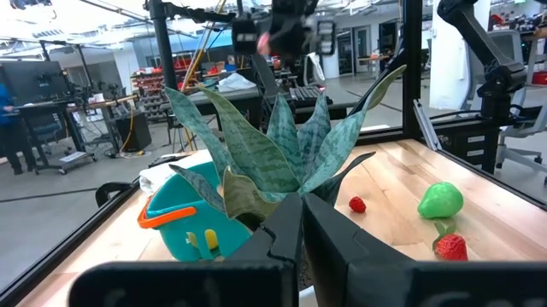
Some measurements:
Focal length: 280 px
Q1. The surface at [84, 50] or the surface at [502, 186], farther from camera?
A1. the surface at [84, 50]

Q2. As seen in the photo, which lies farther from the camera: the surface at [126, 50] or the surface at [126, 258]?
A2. the surface at [126, 50]

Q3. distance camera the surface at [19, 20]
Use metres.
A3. 3.84m

